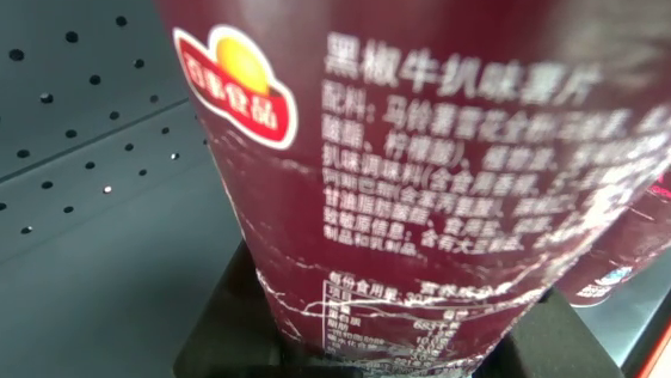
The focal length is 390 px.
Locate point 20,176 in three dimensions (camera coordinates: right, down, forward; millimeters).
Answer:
(-169, -7, 210)

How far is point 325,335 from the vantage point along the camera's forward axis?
68 mm

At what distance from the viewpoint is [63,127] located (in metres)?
0.21

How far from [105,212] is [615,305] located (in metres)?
0.34

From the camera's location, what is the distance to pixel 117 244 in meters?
0.27

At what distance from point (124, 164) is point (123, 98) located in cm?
4.4

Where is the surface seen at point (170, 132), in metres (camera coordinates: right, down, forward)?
(-0.107, -0.037, 0.255)

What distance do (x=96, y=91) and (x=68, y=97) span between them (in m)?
0.01

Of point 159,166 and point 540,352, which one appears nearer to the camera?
point 540,352

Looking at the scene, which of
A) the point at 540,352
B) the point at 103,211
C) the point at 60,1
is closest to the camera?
the point at 540,352

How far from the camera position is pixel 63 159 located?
22.0 cm

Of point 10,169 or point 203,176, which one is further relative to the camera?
point 203,176

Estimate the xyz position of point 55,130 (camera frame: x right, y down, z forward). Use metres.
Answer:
(-0.150, -0.031, 0.210)

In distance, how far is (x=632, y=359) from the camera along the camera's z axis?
220 millimetres

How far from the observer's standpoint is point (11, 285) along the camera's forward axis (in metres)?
0.23

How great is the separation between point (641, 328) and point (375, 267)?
0.879 ft

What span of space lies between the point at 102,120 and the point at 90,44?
0.04 m

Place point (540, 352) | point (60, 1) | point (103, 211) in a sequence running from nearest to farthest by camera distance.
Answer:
point (540, 352) < point (60, 1) < point (103, 211)

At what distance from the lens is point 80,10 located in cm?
18.7

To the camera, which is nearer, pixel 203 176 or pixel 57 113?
pixel 57 113

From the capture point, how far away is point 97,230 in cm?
25.8

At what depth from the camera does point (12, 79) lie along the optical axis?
0.18 metres

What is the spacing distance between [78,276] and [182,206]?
0.08 m
